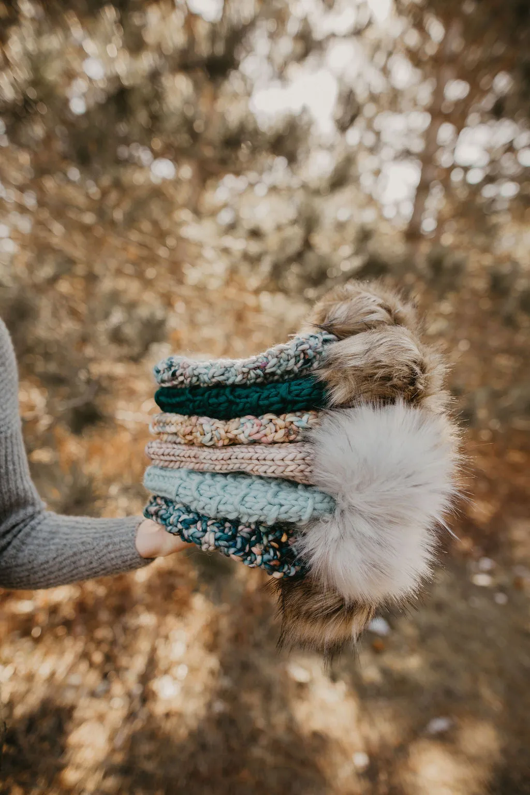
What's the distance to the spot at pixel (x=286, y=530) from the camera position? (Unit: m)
0.510 metres
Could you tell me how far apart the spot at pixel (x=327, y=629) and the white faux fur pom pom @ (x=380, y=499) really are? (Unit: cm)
18.1 centimetres
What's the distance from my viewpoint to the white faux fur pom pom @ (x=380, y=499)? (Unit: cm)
45.8 centimetres
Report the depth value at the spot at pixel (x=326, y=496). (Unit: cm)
48.9 centimetres
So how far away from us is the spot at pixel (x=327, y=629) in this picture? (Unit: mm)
527 millimetres
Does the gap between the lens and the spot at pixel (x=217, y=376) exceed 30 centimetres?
yes
